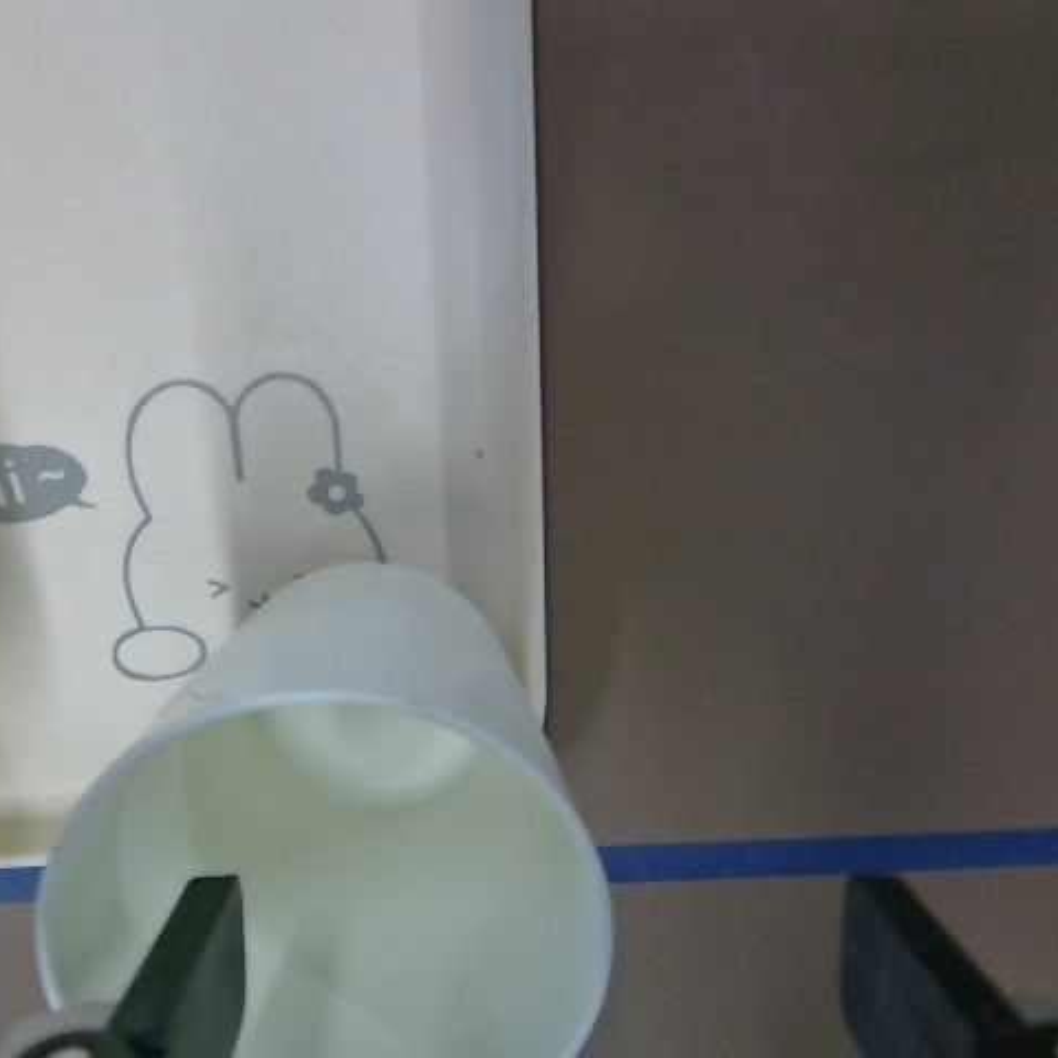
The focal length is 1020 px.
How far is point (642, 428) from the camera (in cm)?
20.4
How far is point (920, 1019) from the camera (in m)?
0.122
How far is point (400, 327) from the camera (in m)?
0.194
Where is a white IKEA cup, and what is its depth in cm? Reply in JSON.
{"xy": [353, 761], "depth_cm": 22.3}
